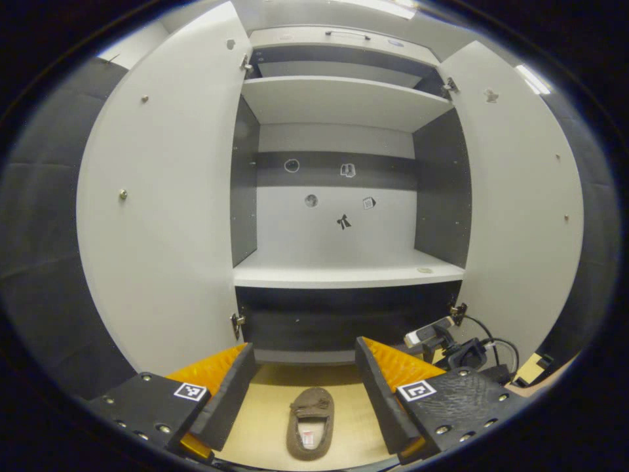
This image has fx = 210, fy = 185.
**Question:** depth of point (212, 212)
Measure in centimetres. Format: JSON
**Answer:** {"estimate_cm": 27}

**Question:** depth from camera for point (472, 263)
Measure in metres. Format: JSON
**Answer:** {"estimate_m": 0.35}

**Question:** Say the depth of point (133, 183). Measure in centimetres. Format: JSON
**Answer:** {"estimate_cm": 11}

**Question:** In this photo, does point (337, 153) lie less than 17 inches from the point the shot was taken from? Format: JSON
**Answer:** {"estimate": false}

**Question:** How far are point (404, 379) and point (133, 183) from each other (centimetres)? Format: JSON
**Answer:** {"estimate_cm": 24}

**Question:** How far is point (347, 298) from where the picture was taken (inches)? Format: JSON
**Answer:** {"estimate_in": 23}

